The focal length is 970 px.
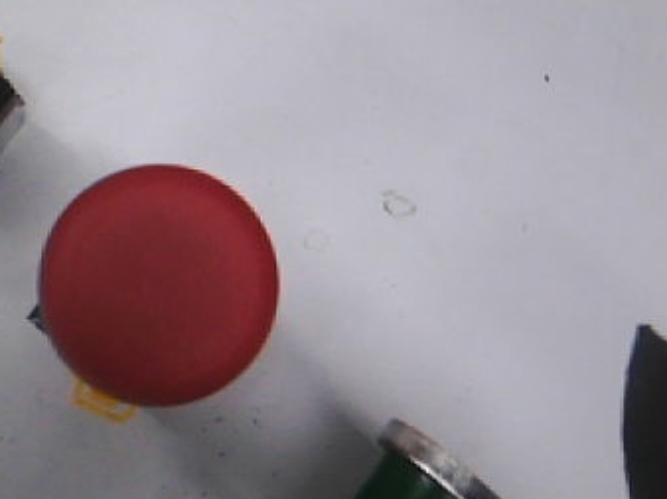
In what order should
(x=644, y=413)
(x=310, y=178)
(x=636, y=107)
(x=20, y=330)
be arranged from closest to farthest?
(x=644, y=413), (x=20, y=330), (x=310, y=178), (x=636, y=107)

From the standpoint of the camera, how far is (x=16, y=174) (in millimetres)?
220

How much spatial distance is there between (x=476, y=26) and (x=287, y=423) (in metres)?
0.114

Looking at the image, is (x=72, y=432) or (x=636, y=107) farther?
(x=636, y=107)

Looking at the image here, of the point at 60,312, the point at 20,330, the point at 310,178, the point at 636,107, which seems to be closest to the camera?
the point at 60,312

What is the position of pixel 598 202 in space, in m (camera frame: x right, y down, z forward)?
(0.071, -0.013, 0.261)

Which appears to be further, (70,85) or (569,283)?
(569,283)

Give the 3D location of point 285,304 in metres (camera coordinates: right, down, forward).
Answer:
(-0.012, 0.013, 0.235)

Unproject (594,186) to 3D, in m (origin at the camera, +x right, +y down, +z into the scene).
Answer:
(0.070, -0.017, 0.261)

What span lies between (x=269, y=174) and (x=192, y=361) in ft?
0.296

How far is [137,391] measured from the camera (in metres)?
0.153

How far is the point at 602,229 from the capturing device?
0.854 ft

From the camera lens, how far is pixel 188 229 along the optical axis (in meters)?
0.156

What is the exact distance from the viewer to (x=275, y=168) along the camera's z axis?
0.237 m

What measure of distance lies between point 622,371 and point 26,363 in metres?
0.150

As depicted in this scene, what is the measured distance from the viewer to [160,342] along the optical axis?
0.503 feet

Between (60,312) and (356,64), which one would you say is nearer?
(60,312)

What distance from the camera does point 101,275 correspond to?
152mm

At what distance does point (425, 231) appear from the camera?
0.809 ft

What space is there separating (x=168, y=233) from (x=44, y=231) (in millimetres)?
77

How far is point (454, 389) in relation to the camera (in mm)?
244

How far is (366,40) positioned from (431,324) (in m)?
0.074

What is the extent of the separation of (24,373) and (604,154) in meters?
0.159
